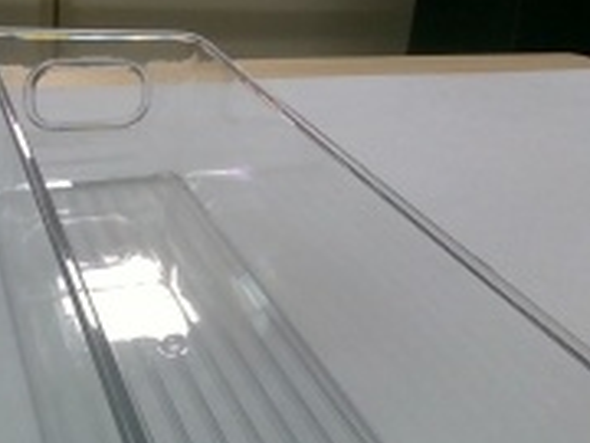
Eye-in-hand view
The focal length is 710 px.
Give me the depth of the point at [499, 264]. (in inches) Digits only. 13.1
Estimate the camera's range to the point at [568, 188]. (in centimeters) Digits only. 41.8
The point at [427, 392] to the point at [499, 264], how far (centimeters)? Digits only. 14.2
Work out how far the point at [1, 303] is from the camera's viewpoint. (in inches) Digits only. 9.7
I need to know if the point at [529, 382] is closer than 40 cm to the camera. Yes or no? Yes.
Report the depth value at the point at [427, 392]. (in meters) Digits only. 0.204
